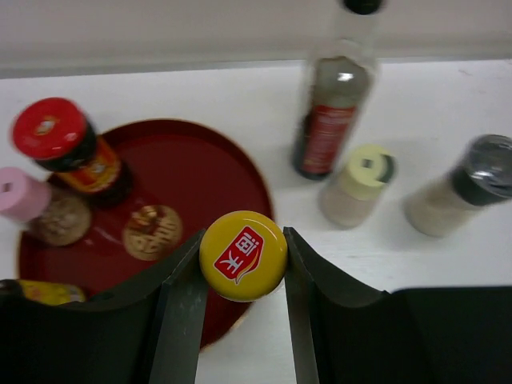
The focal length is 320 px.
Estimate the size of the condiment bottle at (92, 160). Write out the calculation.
Physical span ≈ 14.0 cm
Edge pixels: (24, 110), (130, 188)
Span in the image = √((130 − 24)² + (188 − 110)²) = 132 px
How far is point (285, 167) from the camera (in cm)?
42.1
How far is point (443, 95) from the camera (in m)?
0.464
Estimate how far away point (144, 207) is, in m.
0.398
